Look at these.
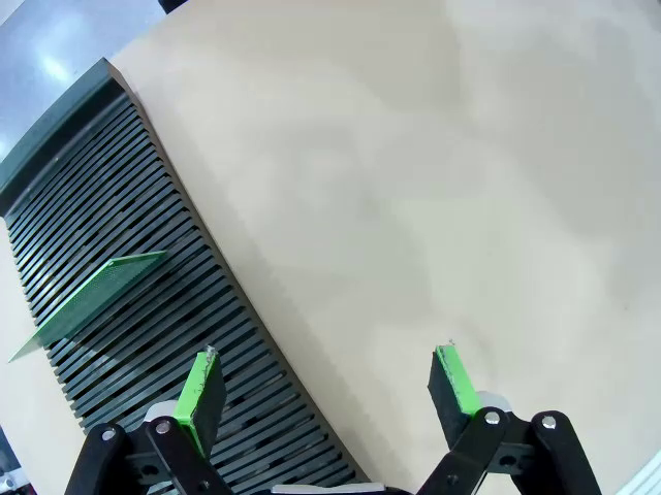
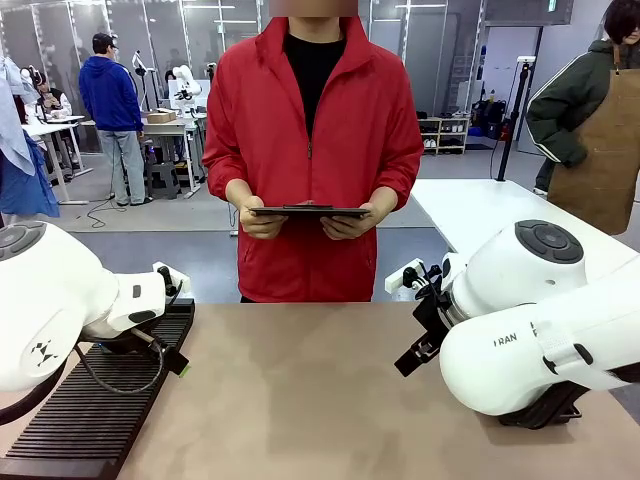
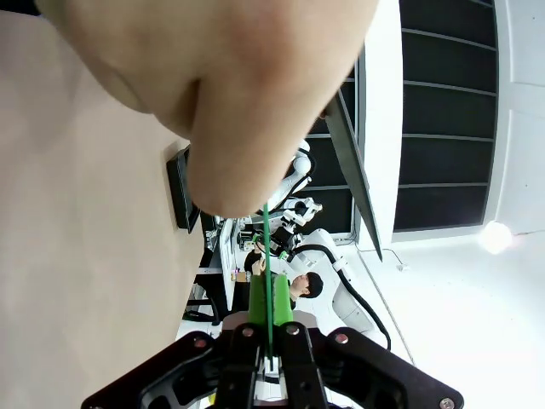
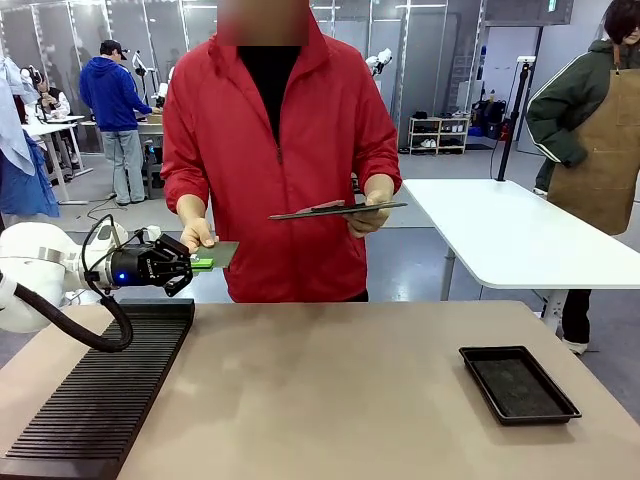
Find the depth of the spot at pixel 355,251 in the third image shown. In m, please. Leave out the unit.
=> 5.159
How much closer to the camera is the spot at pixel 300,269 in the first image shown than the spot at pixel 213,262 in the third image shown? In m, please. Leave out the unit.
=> 1.879
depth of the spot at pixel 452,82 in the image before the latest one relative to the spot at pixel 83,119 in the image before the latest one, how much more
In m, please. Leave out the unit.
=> 4.007
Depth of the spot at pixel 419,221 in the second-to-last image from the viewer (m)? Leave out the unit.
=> 5.352
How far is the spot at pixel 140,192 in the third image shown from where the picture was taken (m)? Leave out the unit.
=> 0.489
